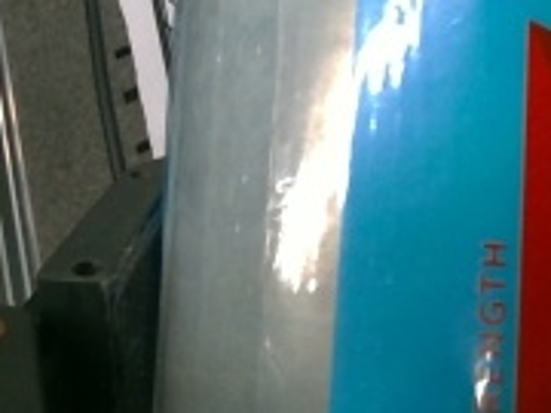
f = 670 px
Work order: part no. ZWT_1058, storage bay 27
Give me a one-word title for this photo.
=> Closeup
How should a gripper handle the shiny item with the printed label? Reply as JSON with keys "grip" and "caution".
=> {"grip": "gentle, even pressure", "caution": "glossy surface may slip"}
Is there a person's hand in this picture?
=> No, there's no hand in view.
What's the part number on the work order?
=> ZWT_1058
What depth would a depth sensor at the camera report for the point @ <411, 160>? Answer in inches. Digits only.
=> 2.3
